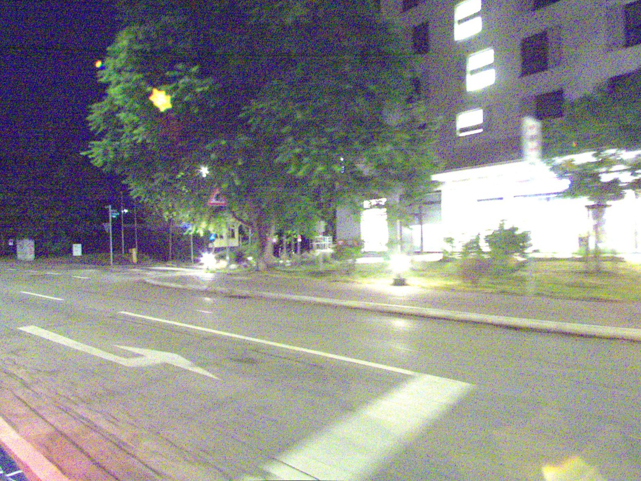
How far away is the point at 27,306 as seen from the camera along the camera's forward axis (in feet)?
30.0

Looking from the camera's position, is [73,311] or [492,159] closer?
[73,311]

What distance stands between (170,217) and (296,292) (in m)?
25.6

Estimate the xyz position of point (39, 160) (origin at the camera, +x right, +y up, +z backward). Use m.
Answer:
(-21.79, 6.05, -29.88)

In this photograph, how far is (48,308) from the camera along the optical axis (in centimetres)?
879

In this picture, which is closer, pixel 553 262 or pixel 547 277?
pixel 547 277

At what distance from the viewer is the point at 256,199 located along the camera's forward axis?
12392 mm

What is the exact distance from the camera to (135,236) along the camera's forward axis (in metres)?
43.6

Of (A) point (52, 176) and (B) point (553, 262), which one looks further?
(A) point (52, 176)

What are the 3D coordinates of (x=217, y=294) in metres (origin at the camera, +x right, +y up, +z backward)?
(-2.91, -1.47, -11.15)

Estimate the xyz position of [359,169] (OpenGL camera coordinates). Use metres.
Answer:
(1.45, 2.61, -15.15)

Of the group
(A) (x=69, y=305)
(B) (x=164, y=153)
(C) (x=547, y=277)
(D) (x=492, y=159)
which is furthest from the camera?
(D) (x=492, y=159)

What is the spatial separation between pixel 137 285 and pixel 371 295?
28.3 feet

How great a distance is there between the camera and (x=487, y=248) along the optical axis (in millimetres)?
12402

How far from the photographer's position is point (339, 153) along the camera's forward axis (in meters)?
10.4

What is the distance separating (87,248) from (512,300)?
4839cm

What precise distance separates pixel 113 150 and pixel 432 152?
385 inches

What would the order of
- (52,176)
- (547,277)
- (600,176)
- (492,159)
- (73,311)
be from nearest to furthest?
(73,311), (600,176), (547,277), (492,159), (52,176)

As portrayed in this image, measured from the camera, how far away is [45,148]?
31408 millimetres

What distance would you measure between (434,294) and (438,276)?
11.3 ft

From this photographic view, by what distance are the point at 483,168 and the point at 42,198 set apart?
30132mm

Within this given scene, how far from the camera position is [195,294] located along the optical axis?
11.0 meters

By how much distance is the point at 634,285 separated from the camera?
999cm
